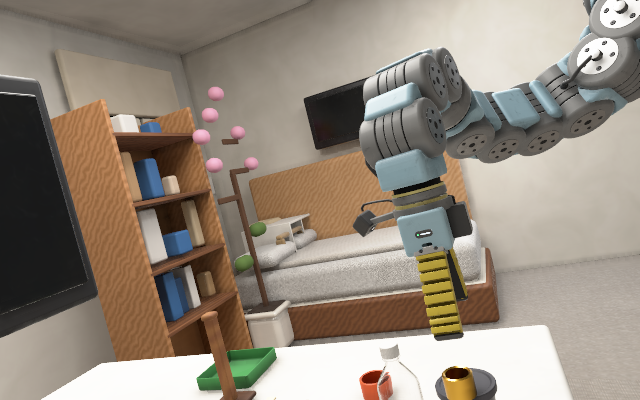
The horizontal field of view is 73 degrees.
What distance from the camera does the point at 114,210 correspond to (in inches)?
89.74

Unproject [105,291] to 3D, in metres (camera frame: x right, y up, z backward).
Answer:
(-1.186, -0.506, -2.385)

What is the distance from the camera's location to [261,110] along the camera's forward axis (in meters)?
4.07

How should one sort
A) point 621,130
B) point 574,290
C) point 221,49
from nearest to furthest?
1. point 574,290
2. point 621,130
3. point 221,49

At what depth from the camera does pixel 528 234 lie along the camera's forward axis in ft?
11.20

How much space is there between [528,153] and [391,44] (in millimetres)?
3115

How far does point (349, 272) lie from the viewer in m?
2.95

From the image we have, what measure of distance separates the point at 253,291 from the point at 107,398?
225.7cm

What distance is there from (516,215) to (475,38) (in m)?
1.42

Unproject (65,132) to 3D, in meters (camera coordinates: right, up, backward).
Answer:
(-1.371, 0.364, -2.323)

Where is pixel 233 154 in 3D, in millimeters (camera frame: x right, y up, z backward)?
(-852, 448, -4246)

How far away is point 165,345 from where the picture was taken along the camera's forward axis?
2.29 meters

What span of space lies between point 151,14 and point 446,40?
2293 mm

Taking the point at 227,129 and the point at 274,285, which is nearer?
the point at 274,285

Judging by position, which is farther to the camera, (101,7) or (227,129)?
(227,129)

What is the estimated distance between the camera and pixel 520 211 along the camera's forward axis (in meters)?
3.41

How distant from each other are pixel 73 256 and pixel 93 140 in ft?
5.25

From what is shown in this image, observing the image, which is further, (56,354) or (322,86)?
(322,86)

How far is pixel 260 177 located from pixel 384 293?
173.4cm

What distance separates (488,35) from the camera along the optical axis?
3.32 m

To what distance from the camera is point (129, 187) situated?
2.45 metres

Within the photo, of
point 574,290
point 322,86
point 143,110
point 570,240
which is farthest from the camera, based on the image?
point 322,86

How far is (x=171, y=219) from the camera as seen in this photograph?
3.03 metres
